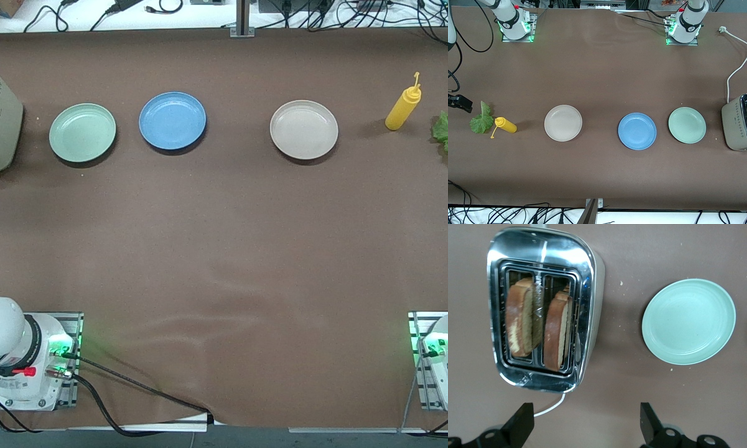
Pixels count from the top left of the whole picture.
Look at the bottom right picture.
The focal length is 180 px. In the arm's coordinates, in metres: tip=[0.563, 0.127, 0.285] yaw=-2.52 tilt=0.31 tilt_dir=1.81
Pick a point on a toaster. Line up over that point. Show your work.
Toaster: at (542, 308)
Where the gripper would land: (608, 318)
Error right in the picture ~ -0.084 m
Error up in the picture ~ 0.064 m
Picture right, in the arm's axes = (cos(yaw), sin(yaw)) = (cos(-2.52), sin(-2.52)) = (-0.813, -0.582)
Picture up, in the arm's axes = (-sin(yaw), cos(yaw)) = (0.582, -0.813)
Move = error right * picture right + error up * picture up = -0.084 * (-0.813, -0.582) + 0.064 * (0.582, -0.813) = (0.106, -0.003) m
Goal = tip + move = (0.563, 0.127) + (0.106, -0.003) = (0.669, 0.124) m
Distance to move = sqrt(0.106**2 + (-0.003)**2) = 0.106 m
Lined up before the move (within 0.02 m)? 0.106 >= 0.02, so no
